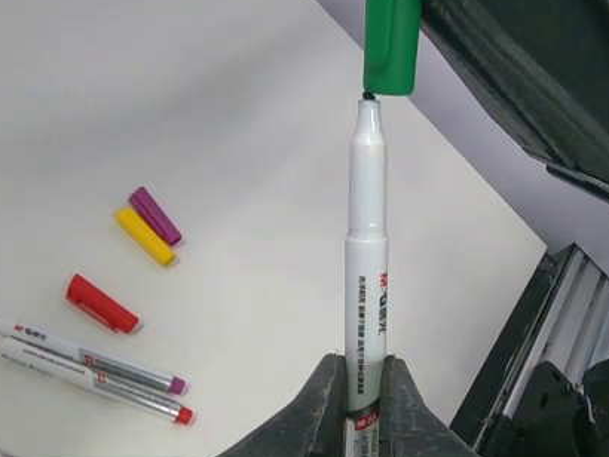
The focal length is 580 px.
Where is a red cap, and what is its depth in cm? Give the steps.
Position in the image: (85, 293)
Opposite edges: (68, 283), (131, 328)
Span in pixels = sqrt((131 - 68)^2 + (328 - 283)^2) = 77 px
Physical span: about 4.1 cm
Depth = focal length * physical span / span in pixels = 580 * 4.1 / 77 = 30.9 cm
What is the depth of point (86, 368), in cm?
30.1
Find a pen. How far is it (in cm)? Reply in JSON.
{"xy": [39, 359], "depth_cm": 29.2}
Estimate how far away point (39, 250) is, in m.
0.322
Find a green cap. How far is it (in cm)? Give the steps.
Position in the image: (391, 31)
Opposite edges: (366, 19), (419, 19)
Span in pixels = 419 - 366 = 53 px
Physical span: about 1.1 cm
Depth = focal length * physical span / span in pixels = 580 * 1.1 / 53 = 12.0 cm
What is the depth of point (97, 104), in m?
0.387
